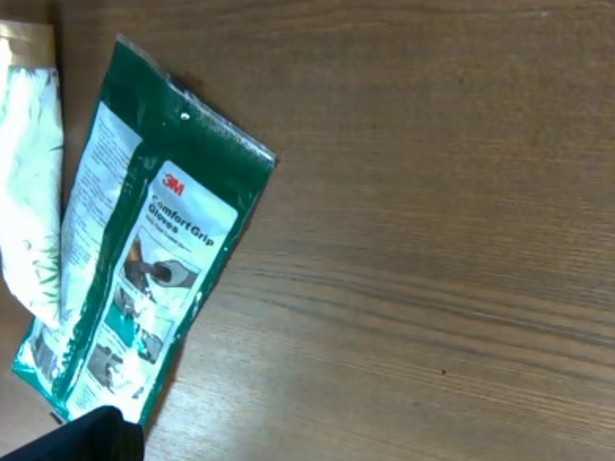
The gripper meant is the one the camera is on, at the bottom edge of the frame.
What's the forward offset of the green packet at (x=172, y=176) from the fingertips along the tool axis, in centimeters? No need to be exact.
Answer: 24 centimeters.
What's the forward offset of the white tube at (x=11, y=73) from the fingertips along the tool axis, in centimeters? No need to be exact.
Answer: 26 centimeters.
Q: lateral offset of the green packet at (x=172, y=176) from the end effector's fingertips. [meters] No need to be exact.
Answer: Left: 0.13 meters.
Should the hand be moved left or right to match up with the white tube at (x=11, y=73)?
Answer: Left.
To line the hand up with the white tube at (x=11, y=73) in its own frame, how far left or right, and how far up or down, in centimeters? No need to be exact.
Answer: Left: 23 centimeters, up: 4 centimeters.
